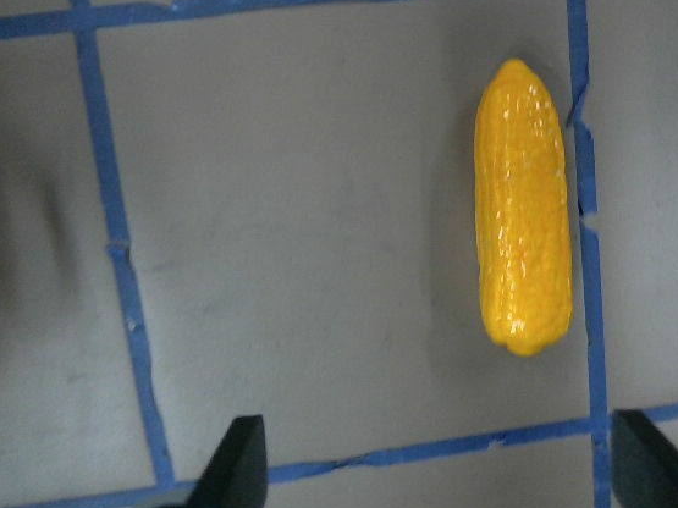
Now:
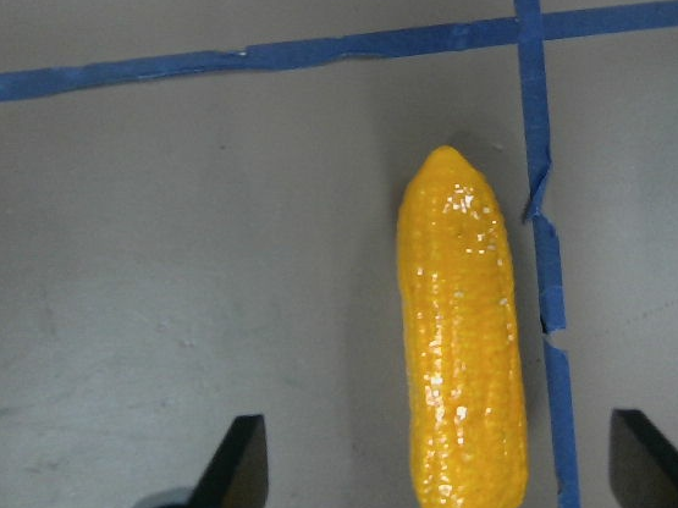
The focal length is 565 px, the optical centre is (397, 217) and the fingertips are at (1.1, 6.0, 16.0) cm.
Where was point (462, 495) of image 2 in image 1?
[525, 319]
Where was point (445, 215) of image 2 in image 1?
[516, 107]
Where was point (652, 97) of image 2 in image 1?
[668, 31]
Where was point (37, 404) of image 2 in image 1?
[195, 260]
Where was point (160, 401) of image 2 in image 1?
[289, 259]
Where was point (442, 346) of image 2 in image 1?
[513, 206]
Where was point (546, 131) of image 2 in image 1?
[586, 54]
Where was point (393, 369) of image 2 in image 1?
[464, 241]
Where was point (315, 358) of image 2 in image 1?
[407, 231]
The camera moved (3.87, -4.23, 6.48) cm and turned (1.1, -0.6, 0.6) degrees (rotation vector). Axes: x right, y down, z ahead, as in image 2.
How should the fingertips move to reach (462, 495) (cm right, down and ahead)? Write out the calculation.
Same point in image 1: (525, 319)
Lens distortion: small
Corrected for the turn = (525, 319) rotated by (-1.1, 0.6, -0.6) degrees = (533, 329)
Disparity in y = 329 - 495 = -166 px
Pixels from centre = 329 - 217 = 112 px
Depth = (focal length * move down - pixels from centre * move ahead) / disparity = (565 * (-4.23) - 112 * 6.48) / (-166) = (-2389.95 - 725.76) / (-166) = -3115.71 / (-166) = 18.8 cm
Right of the camera = (x - centre x) * depth / focal length = (462 - 397) * 18.8 / 565 = 2.2 cm
Down from the camera = (y - centre y) * depth / focal length = (495 - 217) * 18.8 / 565 = 9.3 cm
From the fingertips = (right, down, depth) - fingertips = (2.2, 9.3, 18.8) - (1.1, 6.0, 16.0) = (1.1, 3.3, 2.8) cm
Between the fingers? no
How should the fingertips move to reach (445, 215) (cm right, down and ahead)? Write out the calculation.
Same point in image 1: (516, 107)
Lens distortion: small
Corrected for the turn = (516, 107) rotated by (-1.1, 0.6, -0.6) degrees = (521, 117)
Disparity in y = 117 - 215 = -98 px
Pixels from centre = 117 - 217 = -100 px
Depth = (focal length * move down - pixels from centre * move ahead) / disparity = (565 * (-4.23) - (-100) * 6.48) / (-98) = (-2389.95 - (-648)) / (-98) = -1741.95 / (-98) = 17.8 cm
Right of the camera = (x - centre x) * depth / focal length = (445 - 397) * 17.8 / 565 = 1.5 cm
Down from the camera = (y - centre y) * depth / focal length = (215 - 217) * 17.8 / 565 = -0.1 cm
From the fingertips = (right, down, depth) - fingertips = (1.5, -0.1, 17.8) - (1.1, 6.0, 16.0) = (0.4, -6.1, 1.8) cm
Between the fingers? no
